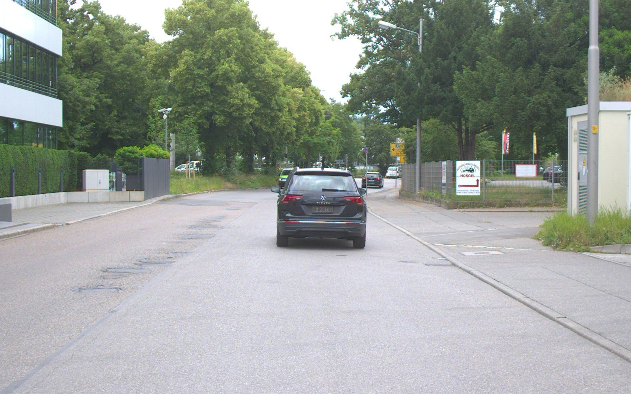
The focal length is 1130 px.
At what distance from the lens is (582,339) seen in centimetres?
1081

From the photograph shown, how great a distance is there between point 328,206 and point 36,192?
2218 cm

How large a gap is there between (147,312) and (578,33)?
31.4 m

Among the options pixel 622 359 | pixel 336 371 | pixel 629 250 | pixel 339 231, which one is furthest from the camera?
pixel 339 231

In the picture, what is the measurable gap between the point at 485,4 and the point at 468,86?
31.5 ft

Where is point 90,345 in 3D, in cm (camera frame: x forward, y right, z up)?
(986, -195, -133)

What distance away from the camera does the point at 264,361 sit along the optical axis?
9179mm

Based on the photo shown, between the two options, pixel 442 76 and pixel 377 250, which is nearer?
pixel 377 250

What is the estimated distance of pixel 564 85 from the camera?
41.1 meters

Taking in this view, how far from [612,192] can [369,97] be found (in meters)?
40.2

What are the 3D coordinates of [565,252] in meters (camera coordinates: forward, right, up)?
(20.61, 4.62, -1.09)

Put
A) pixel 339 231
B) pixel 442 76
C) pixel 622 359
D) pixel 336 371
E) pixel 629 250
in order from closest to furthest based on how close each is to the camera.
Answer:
pixel 336 371, pixel 622 359, pixel 629 250, pixel 339 231, pixel 442 76

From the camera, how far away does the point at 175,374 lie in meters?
8.48

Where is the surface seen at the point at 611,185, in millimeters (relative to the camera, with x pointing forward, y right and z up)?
(24173, 6408, 166)

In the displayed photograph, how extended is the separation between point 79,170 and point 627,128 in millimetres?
29075

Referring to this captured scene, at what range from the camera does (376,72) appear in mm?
67197

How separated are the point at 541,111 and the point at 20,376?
34.2m

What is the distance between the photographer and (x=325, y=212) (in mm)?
21775

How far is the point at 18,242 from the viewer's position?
2274 cm

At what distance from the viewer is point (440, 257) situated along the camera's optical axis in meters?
20.9

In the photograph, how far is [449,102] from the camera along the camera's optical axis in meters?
50.0

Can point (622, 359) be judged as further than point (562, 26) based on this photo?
No

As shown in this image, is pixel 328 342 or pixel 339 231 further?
pixel 339 231
